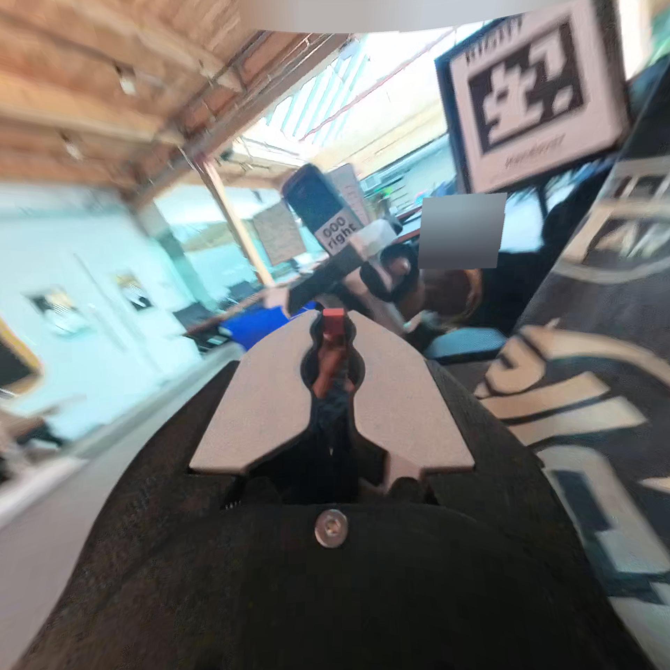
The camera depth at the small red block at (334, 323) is 12.9 centimetres.
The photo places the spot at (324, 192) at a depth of 25.5 centimetres.
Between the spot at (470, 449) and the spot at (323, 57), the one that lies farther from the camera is the spot at (323, 57).
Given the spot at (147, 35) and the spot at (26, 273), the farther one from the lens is the spot at (26, 273).
